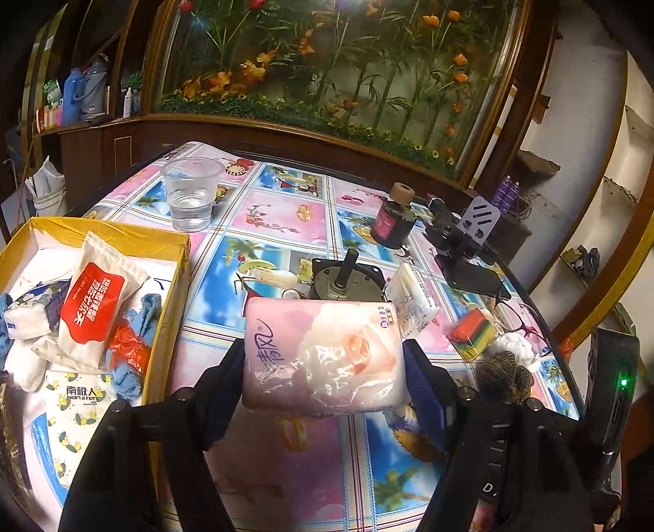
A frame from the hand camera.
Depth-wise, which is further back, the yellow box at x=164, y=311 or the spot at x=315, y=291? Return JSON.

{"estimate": "spot at x=315, y=291"}

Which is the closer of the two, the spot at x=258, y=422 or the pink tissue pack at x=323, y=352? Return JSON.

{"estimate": "pink tissue pack at x=323, y=352"}

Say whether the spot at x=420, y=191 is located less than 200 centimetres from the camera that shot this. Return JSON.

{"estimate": true}

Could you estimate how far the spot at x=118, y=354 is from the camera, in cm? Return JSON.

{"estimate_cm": 11.3}

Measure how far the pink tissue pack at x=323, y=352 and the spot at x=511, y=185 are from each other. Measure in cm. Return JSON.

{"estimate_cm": 157.8}

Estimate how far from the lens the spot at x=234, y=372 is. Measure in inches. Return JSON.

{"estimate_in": 3.5}

